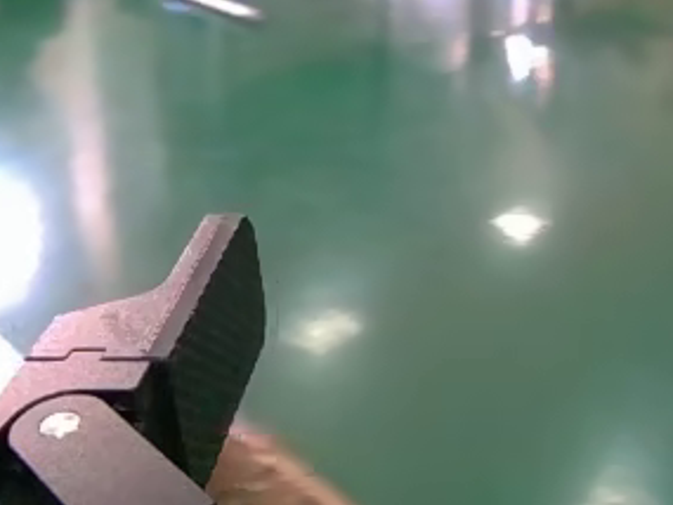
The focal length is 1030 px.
<question>Tell which is farther away: the spot at (423, 27) or the spot at (400, 189).</question>
<answer>spot at (423, 27)</answer>
<question>the depth at the spot at (395, 272)? [centimeters] Number only.</question>
<answer>245</answer>
<question>Where along the depth axis is the spot at (381, 86), counting from the camera? [centimeters] Number only.</question>
<answer>342</answer>
<question>If I'm looking through this camera, how far away is the spot at (634, 206)? [centimeters] Number only.</question>
<answer>269</answer>
